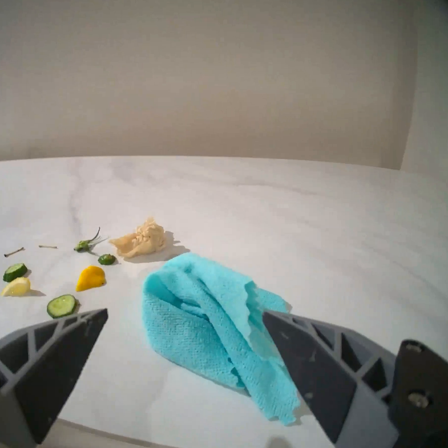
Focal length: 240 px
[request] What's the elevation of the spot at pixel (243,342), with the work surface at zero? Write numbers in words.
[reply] three centimetres
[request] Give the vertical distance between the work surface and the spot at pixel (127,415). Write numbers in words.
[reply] zero centimetres
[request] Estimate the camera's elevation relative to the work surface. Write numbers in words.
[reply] seventeen centimetres
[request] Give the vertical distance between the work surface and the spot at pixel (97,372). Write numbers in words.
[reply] zero centimetres
